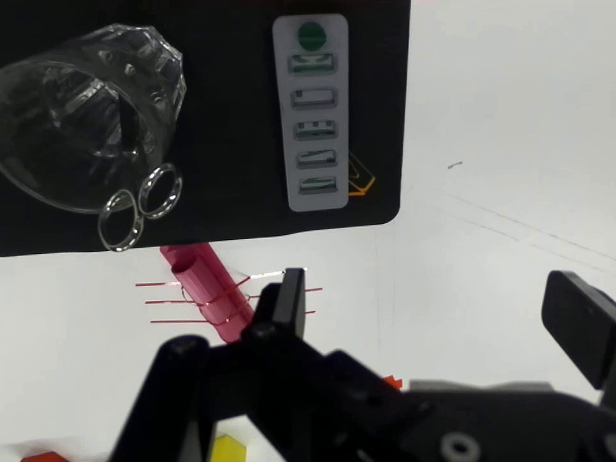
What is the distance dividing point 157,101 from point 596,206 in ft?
1.269

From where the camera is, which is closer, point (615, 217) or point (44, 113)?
point (44, 113)

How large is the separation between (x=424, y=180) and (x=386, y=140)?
0.175 feet

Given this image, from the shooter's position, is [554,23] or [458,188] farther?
[458,188]

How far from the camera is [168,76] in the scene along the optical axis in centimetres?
27.5

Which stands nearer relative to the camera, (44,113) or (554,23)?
(44,113)

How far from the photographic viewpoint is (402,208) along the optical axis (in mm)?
388

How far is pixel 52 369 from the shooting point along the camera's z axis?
1.653 ft

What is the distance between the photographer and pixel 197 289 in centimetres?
40.4

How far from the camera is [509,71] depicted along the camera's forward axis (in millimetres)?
317

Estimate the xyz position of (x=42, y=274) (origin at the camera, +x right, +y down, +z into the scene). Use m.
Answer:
(-0.243, 0.040, 0.421)

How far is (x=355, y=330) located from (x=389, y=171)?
0.201 metres

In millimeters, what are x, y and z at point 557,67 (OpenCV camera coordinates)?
(187, -122, 316)

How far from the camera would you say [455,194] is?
38.1 centimetres

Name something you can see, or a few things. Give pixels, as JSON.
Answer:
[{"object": "clear faceted glass tumbler", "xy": [83, 118]}, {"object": "silver-grey metal scissors", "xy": [140, 209]}]

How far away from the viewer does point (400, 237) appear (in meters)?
0.407

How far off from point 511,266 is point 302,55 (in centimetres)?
29.5

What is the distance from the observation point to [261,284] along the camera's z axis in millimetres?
438
